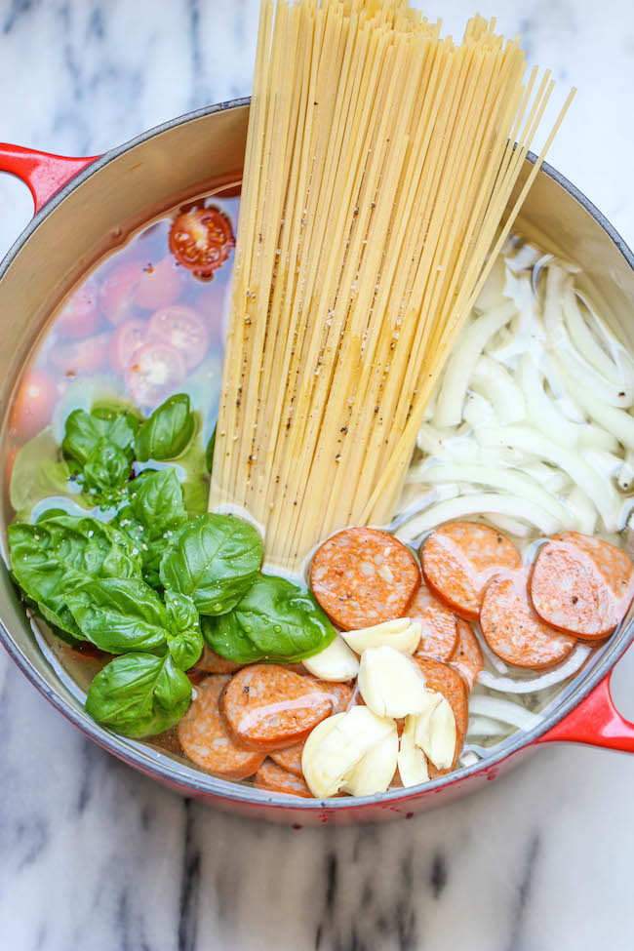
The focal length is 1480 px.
Q1. Can I get the width of the fresh basil leaf near (67, 561)?
A1. Roughly 4.6 cm.

Q2. Can I get the width of the peeled garlic clove near (340, 748)?
A2. Roughly 2.0 cm.

Q3. Can I get the width of the sliced onion near (478, 509)?
A3. Roughly 0.8 cm.

Q4. Please tell me the depth of the sliced onion near (478, 509) as seen from the camera.
A4. Roughly 59.4 cm.

Q5. How far would I have to move to get from the fresh basil leaf near (67, 561) to the strand of spaghetti near (455, 326) in a straight line?
A5. Roughly 17.3 cm.

Q6. How long is the sliced sausage near (453, 697), measured along its longest visible side?
A6. Roughly 4.1 cm.

